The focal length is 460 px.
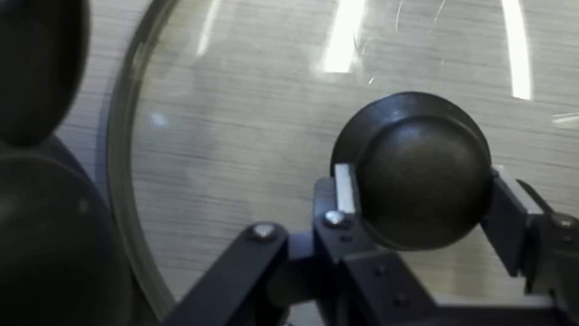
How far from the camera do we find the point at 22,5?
0.10 meters

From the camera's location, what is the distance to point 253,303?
3.92 inches

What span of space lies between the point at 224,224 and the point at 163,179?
0.116 feet

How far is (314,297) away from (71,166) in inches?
4.19

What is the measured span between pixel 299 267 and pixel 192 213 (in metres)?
0.12

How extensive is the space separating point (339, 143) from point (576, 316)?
102 millimetres

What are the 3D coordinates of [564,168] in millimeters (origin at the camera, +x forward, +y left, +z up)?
(202, -127, -3)

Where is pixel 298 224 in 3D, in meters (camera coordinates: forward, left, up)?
(0.216, -0.004, -0.028)

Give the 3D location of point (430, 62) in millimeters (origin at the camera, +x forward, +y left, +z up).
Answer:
(202, -64, 45)

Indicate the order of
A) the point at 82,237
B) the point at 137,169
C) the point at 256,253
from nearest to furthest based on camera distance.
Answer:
the point at 256,253
the point at 82,237
the point at 137,169

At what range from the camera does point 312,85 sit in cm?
20.7

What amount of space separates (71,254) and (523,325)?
0.13m

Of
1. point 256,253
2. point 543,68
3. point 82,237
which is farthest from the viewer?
point 543,68

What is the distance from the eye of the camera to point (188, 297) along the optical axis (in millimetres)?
98

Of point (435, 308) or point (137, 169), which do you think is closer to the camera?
point (435, 308)

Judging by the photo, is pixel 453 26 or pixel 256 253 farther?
pixel 453 26

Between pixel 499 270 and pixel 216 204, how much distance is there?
135mm

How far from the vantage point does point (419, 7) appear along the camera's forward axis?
199 millimetres

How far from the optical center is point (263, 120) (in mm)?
212

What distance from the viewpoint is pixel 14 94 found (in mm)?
117

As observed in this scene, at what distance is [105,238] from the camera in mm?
174

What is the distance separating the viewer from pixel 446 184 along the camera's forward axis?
0.15 m

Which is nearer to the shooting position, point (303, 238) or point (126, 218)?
point (303, 238)
